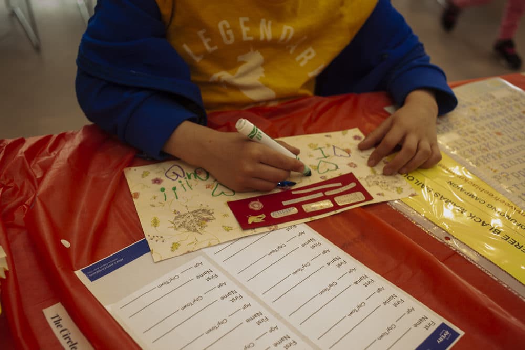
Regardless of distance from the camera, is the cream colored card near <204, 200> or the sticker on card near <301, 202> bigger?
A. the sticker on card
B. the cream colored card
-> B
